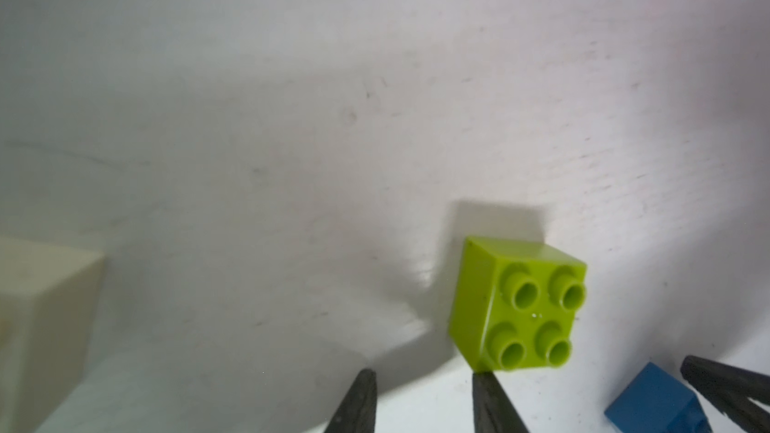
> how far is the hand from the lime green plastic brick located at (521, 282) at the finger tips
Around 4.3 cm, I'd say.
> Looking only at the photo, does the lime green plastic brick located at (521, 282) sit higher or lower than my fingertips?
In the photo, the lime green plastic brick located at (521, 282) appears higher than the fingertips.
